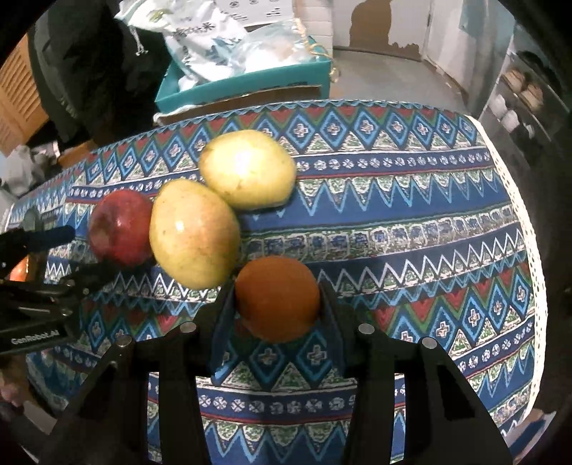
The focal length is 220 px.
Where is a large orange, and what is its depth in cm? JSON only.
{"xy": [277, 291], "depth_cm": 9.6}
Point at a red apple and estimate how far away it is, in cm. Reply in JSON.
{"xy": [118, 231], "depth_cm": 13.8}
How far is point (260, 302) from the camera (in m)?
0.096
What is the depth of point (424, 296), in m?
0.144
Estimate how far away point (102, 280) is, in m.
0.115
